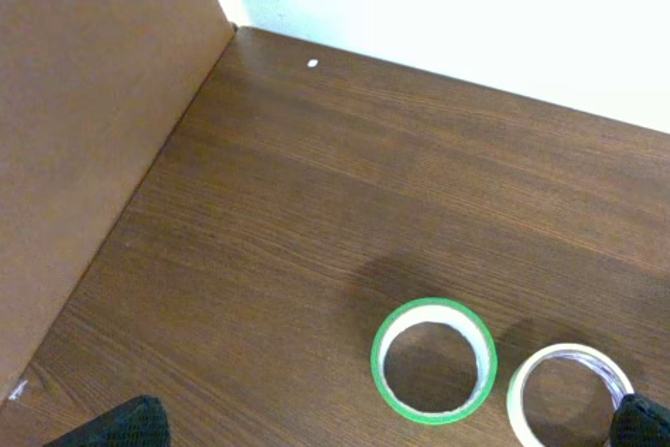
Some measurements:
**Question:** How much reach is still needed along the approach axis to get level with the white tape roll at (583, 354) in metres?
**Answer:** 0.215 m

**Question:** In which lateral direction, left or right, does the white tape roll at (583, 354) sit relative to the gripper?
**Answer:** right

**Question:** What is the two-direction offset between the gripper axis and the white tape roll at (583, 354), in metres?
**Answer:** right: 0.147 m, down: 0.153 m

